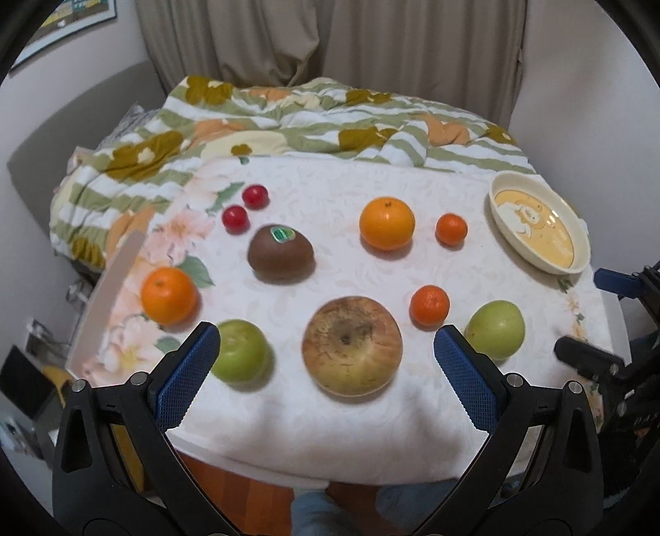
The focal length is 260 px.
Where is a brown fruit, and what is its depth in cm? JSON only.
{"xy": [351, 341], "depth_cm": 15.5}
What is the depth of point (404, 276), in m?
0.251
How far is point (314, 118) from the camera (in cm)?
82.0
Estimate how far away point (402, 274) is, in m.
0.251
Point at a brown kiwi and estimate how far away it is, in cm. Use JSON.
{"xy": [280, 254], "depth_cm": 22.7}
